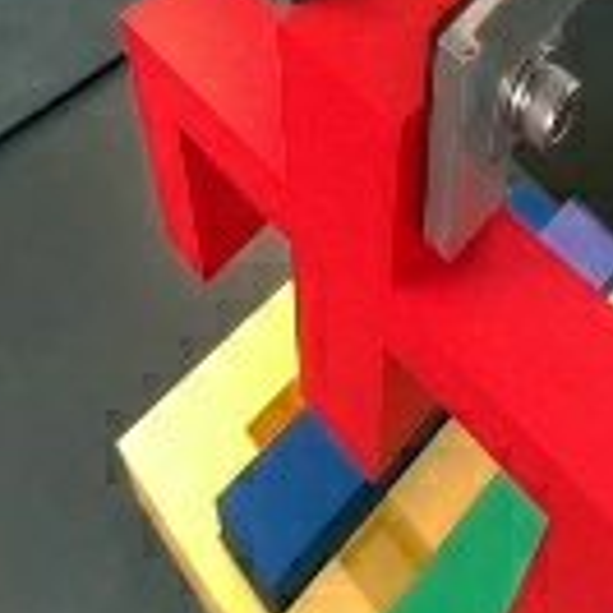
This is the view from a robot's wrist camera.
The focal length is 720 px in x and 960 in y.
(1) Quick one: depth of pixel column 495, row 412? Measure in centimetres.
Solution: 13.7 cm
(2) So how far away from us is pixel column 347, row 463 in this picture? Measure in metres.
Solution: 0.301 m
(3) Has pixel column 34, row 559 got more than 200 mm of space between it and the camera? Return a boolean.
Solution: true
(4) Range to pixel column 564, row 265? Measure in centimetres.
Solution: 14.7 cm
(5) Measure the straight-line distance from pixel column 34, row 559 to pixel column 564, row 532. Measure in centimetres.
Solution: 30.6 cm
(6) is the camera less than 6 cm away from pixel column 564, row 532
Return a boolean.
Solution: false
